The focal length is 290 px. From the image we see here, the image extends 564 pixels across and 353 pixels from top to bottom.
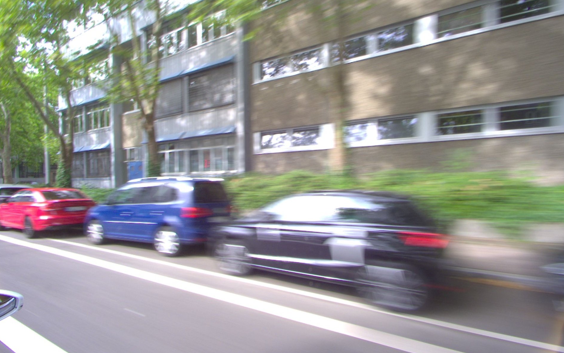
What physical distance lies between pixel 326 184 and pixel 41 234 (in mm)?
8930

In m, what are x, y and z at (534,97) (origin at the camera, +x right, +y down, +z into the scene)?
(8.68, -2.60, 10.09)

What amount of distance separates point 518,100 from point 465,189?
615cm

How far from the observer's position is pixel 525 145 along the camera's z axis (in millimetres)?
10191

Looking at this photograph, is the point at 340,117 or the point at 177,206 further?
the point at 340,117

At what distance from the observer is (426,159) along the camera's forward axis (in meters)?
11.9

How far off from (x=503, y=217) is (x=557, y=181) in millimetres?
5836

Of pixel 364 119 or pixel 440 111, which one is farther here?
pixel 364 119

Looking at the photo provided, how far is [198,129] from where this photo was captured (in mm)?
17958

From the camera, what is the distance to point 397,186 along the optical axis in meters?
8.29

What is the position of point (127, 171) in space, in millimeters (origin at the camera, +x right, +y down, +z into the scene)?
(-12537, -370, 23827)

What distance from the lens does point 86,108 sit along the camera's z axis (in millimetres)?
25265

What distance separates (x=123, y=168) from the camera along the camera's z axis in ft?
76.9

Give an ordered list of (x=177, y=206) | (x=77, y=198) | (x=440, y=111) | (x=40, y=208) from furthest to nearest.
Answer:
(x=440, y=111)
(x=77, y=198)
(x=40, y=208)
(x=177, y=206)

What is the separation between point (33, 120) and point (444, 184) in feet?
132

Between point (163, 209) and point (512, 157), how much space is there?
38.1 ft

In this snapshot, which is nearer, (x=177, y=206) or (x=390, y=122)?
(x=177, y=206)

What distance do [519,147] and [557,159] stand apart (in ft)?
3.58

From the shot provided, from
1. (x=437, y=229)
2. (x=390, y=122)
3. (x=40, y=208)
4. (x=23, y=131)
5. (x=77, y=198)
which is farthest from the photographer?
(x=23, y=131)

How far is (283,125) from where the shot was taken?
15416 millimetres

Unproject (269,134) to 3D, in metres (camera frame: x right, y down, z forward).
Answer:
(-0.75, -2.35, 17.31)

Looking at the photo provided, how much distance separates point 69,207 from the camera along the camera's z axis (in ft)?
28.4

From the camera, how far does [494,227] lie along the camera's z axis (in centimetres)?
625
